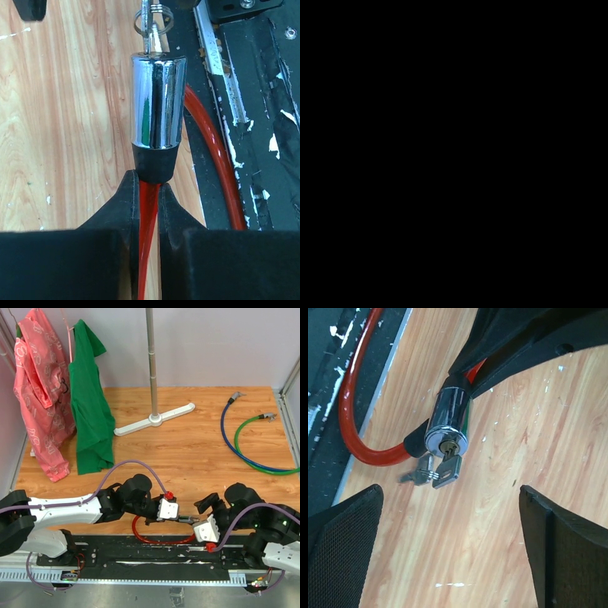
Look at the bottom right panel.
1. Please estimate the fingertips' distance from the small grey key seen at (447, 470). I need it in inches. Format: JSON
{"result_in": 0.6}
